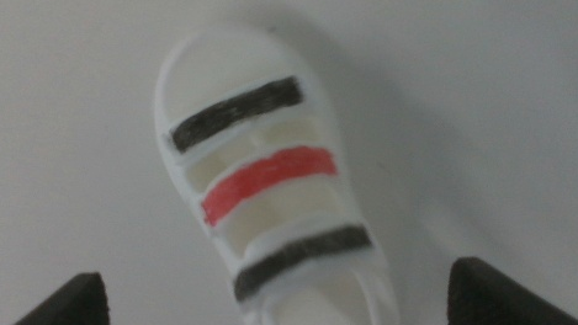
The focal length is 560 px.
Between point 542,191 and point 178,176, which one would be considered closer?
point 178,176

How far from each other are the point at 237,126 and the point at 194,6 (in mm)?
56

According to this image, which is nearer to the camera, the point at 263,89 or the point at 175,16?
the point at 263,89

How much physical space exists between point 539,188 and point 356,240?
0.094 m

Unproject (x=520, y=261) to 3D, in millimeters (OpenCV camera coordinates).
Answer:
(83, 36, 204)

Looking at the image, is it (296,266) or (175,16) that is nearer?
(296,266)

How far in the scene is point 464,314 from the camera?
111 millimetres

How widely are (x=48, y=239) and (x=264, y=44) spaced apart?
98 mm

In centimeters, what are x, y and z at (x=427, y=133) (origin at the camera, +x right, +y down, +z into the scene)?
(4.8, -1.0, 19.6)

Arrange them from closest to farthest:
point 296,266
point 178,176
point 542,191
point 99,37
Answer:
point 296,266
point 178,176
point 99,37
point 542,191

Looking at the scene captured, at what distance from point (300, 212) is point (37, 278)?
0.332 ft

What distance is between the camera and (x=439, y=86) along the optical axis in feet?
0.640

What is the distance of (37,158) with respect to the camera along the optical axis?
0.184 metres

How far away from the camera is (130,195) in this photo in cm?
18.8

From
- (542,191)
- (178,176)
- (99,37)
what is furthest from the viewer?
(542,191)

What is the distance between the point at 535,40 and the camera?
0.645 feet

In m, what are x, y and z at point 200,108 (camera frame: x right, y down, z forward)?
(-0.025, -0.015, 0.155)

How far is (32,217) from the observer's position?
0.186m

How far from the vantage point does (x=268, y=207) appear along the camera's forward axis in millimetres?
146

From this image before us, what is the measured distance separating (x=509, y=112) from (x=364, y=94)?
5.2 cm

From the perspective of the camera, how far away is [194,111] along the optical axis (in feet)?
0.508

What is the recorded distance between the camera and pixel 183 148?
0.500ft

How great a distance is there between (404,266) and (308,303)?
37 millimetres
